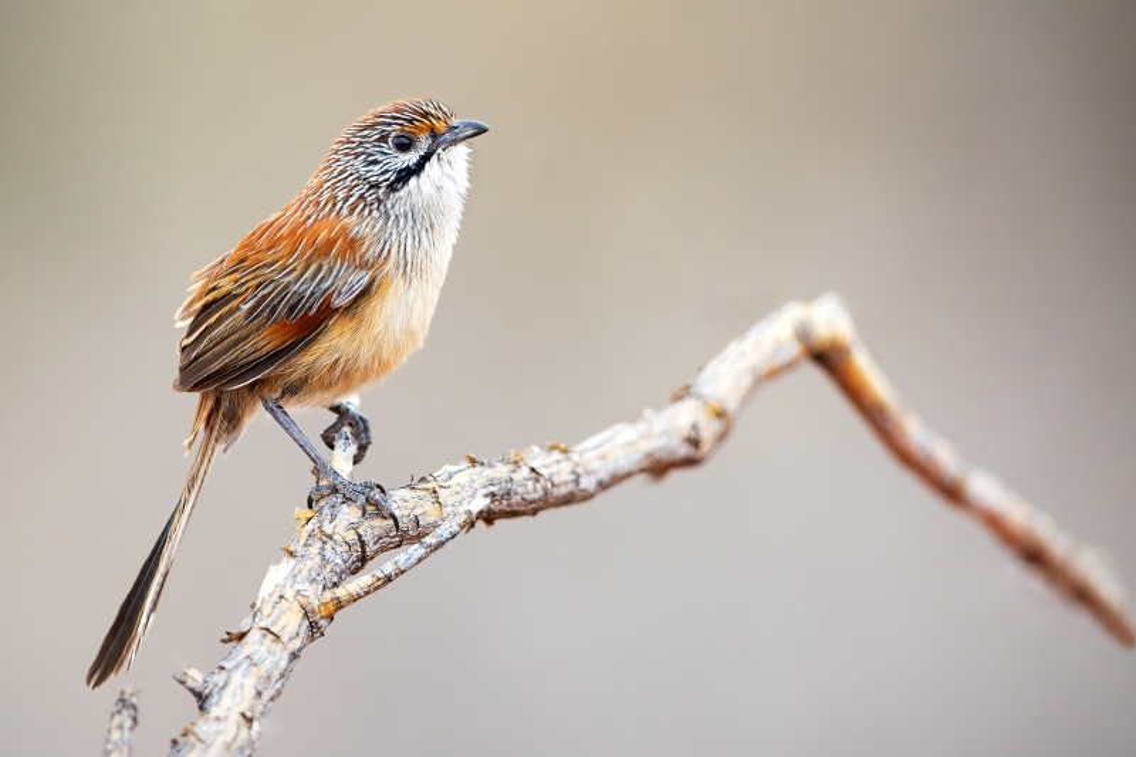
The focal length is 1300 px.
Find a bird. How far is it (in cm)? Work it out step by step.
Location: (313, 316)
Edge pixels: (87, 682), (445, 107)
Span in the image = sqrt((445 - 87)**2 + (682 - 107)**2) = 677 px
True span ~ 16.5 cm
Depth = focal length * true span / span in the image = 1300 * 16.5 / 677 = 31.7 cm
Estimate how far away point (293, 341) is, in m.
0.310
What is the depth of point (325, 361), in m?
0.311
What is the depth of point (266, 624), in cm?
24.7
